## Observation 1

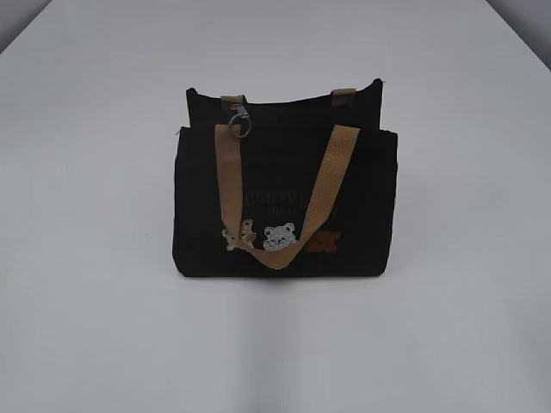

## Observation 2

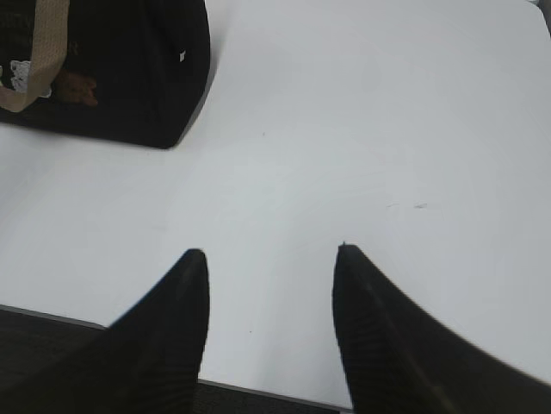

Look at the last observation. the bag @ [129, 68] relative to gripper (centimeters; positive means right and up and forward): [-11.5, 1.9, 27.1]
